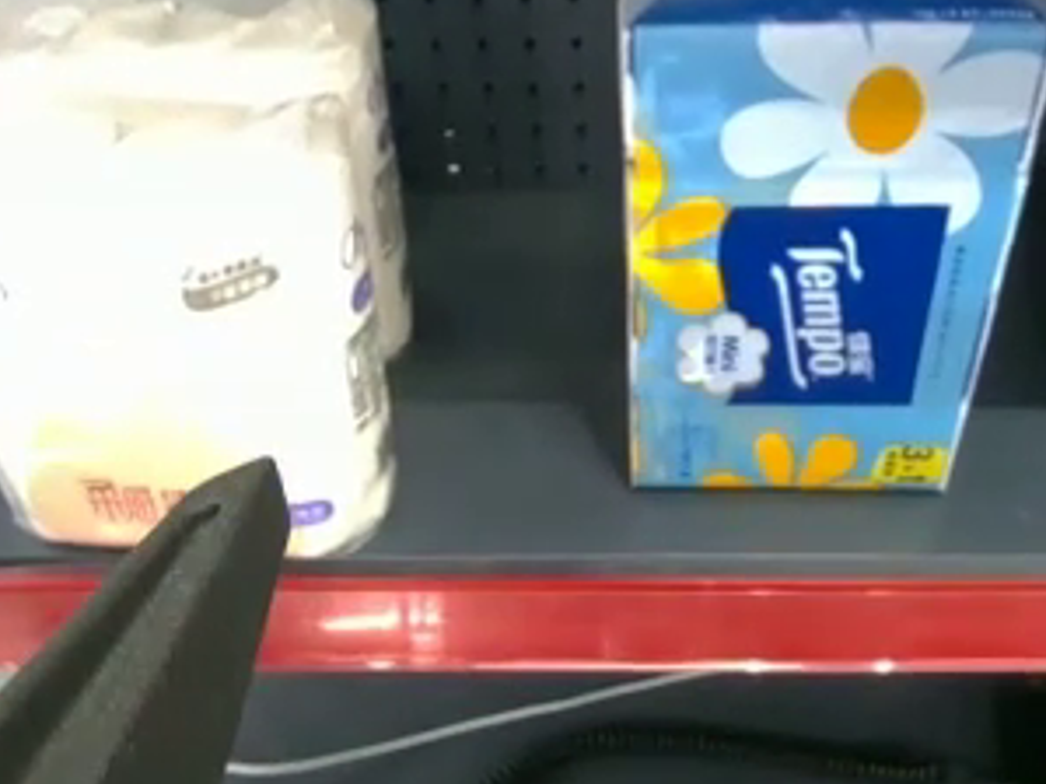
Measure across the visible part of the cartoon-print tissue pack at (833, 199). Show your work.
Real size ≈ 13.1 cm
Edges: (627, 199), (1019, 199)
Size in the image = 1019 − 627 = 392 px
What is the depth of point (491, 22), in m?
0.58
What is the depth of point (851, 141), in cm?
37.4
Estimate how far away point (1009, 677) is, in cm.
89.3
